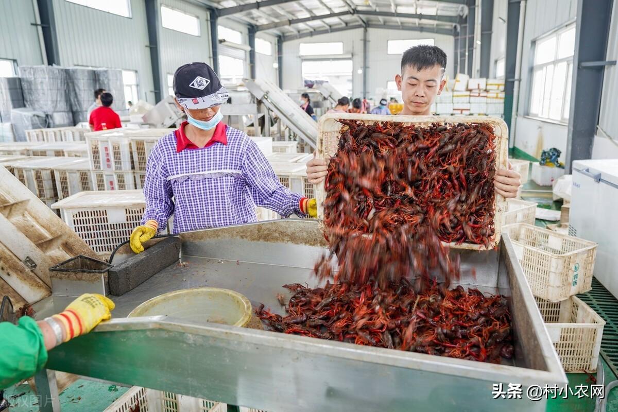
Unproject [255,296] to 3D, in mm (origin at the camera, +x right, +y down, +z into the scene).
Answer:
(-275, 467, 2213)

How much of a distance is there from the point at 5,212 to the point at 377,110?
9871 mm

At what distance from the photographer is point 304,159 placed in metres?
6.08

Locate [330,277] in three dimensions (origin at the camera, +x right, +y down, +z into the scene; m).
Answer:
(0.12, 0.40, 2.37)

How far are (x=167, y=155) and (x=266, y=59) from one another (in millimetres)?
27832

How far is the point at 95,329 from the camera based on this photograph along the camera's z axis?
5.10ft

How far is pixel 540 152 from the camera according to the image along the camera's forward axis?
38.5 ft

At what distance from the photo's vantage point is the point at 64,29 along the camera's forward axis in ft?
46.7

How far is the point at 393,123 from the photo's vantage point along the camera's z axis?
220 cm

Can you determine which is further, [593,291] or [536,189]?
[536,189]

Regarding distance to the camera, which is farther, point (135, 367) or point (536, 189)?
point (536, 189)

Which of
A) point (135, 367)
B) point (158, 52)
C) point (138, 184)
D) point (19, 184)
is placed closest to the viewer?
point (135, 367)

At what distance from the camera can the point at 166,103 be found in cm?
780

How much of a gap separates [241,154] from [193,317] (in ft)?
3.75

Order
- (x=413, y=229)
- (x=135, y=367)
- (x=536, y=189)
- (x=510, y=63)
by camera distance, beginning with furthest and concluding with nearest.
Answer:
(x=510, y=63) → (x=536, y=189) → (x=413, y=229) → (x=135, y=367)

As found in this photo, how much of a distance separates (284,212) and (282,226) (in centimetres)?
35

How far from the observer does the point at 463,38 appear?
74.6ft

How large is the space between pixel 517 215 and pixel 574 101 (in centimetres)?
387

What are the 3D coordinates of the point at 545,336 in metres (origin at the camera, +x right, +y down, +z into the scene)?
(0.71, 0.39, 1.29)

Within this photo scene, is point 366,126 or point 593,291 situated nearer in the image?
point 366,126

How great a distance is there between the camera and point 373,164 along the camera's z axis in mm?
2094

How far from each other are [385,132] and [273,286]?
1.00 meters

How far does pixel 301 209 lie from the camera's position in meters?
2.74
